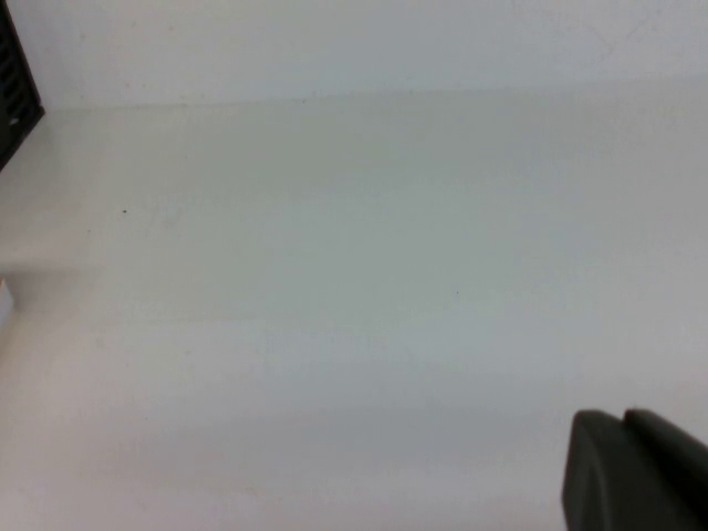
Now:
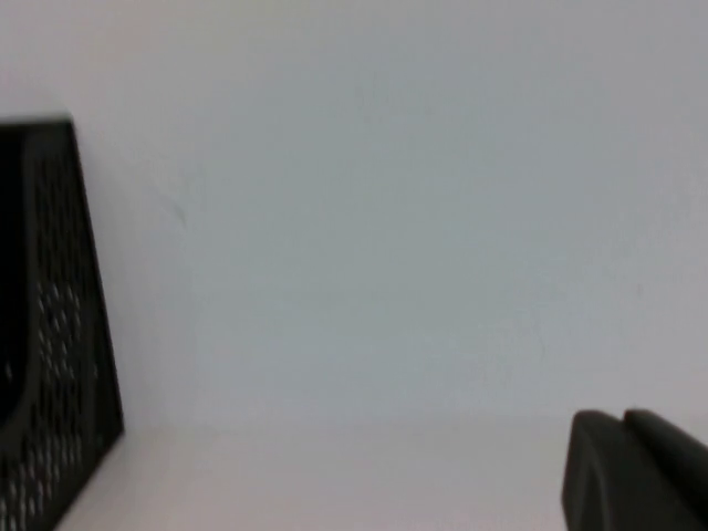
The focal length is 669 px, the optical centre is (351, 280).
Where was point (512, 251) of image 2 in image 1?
out of view
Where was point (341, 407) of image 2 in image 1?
[286, 92]
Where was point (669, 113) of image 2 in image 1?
out of view
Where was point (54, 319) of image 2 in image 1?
out of view
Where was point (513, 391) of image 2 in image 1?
[476, 67]
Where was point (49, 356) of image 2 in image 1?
out of view
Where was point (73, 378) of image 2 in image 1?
out of view
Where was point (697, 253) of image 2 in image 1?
out of view
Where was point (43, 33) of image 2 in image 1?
out of view
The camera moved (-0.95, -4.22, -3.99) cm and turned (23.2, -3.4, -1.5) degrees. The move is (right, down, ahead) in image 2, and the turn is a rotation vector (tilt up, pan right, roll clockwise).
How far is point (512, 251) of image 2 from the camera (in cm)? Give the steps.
Same point in image 1: out of view, so can't triangulate
Depth ~ 57.8 cm
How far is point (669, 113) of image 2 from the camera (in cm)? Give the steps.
Same point in image 1: out of view, so can't triangulate
Depth ~ 53.4 cm
